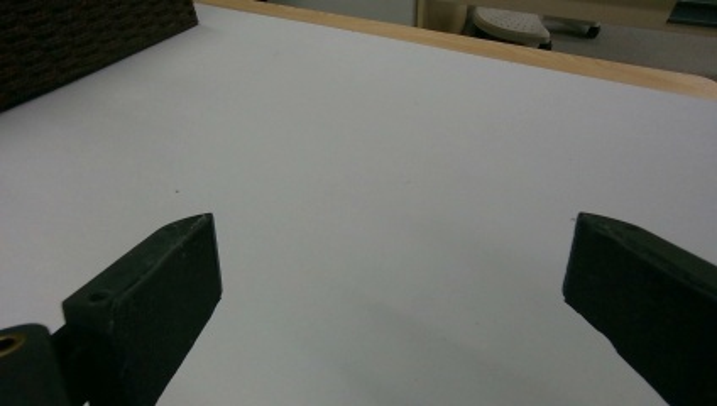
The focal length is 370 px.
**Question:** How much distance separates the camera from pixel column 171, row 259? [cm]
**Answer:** 7.5

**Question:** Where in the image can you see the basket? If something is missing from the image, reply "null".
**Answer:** column 85, row 32

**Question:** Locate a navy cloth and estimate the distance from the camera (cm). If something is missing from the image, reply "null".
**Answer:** null

